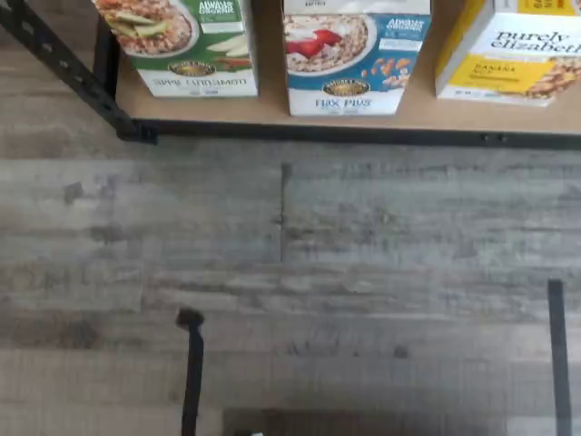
**Question:** how far the surface at (x=148, y=116) from the surface at (x=208, y=182)
Give it in centimeters. Round it.
**Answer:** 12 cm

**Question:** how far the surface at (x=142, y=325) from the surface at (x=328, y=212)
Give it in centimeters. Round it.
**Answer:** 28 cm

**Question:** how far the surface at (x=450, y=331) from the surface at (x=365, y=142)
Give it in centimeters. Round it.
**Answer:** 27 cm

**Question:** Along the viewing direction, how far away is the surface at (x=208, y=182)? Give it in centimeters. Round it.
**Answer:** 73 cm

**Question:** How far away does the surface at (x=148, y=116) sit from the point where this was shot? Give it in centimeters. Round it.
**Answer:** 66 cm

**Question:** From where this photo was taken, how far away is the surface at (x=328, y=212)? Give it in centimeters. Round it.
**Answer:** 72 cm

